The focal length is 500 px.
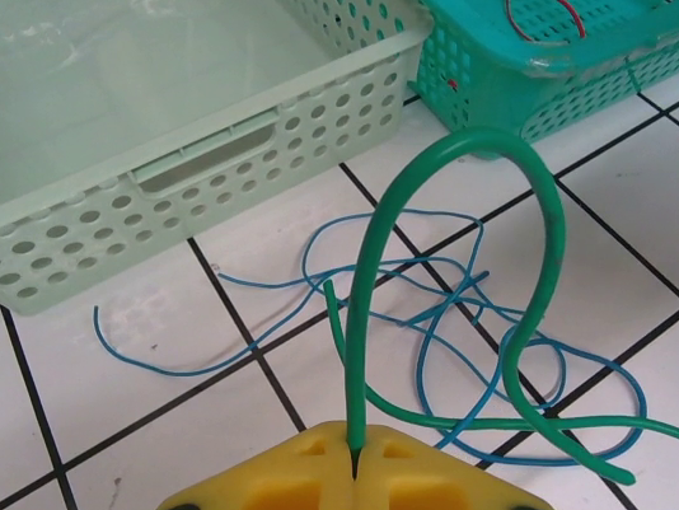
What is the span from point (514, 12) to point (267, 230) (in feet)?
0.836

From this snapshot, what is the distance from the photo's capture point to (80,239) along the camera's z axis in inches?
9.13

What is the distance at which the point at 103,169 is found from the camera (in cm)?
20.1

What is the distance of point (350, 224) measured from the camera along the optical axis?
28.4 cm

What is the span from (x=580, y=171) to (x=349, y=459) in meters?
0.278

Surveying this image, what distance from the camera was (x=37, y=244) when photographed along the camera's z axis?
21.9cm

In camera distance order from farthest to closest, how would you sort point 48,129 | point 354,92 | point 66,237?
point 48,129 > point 354,92 > point 66,237

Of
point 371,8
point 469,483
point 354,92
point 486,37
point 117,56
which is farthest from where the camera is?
point 117,56

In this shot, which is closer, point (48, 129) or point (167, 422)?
point (167, 422)

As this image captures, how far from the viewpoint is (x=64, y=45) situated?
0.366 metres

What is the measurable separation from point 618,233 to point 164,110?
0.943 feet

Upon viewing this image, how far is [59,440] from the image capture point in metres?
0.227

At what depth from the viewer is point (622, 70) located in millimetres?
262

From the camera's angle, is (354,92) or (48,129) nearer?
(354,92)

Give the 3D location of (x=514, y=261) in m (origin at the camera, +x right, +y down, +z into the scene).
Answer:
(0.094, 0.003, 0.269)

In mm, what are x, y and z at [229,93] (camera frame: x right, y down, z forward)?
(-73, -107, 338)

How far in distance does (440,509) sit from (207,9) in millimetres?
400

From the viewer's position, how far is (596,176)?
0.977 ft

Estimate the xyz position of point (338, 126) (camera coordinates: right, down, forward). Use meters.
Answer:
(0.000, -0.069, 0.273)

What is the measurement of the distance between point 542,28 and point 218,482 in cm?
38.7

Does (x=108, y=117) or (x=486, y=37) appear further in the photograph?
(x=108, y=117)

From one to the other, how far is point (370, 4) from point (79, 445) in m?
0.267

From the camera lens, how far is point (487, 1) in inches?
14.97
